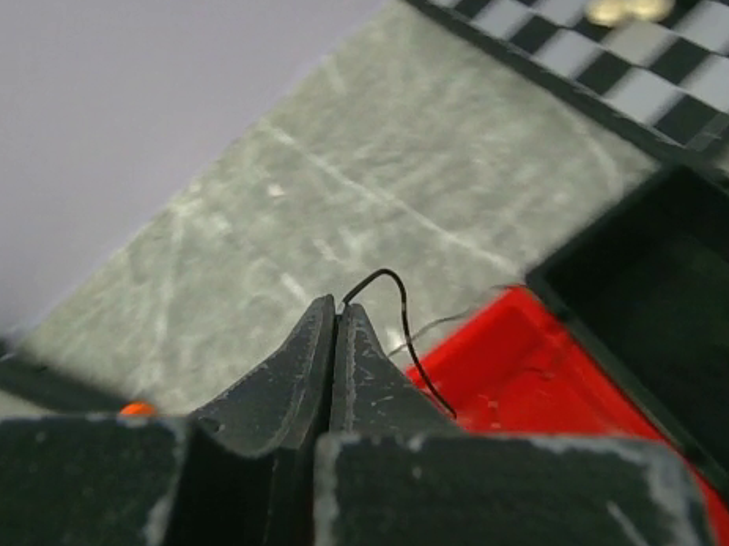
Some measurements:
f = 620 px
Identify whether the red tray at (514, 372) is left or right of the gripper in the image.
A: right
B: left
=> A
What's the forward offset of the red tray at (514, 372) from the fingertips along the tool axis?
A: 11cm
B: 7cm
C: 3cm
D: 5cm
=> A
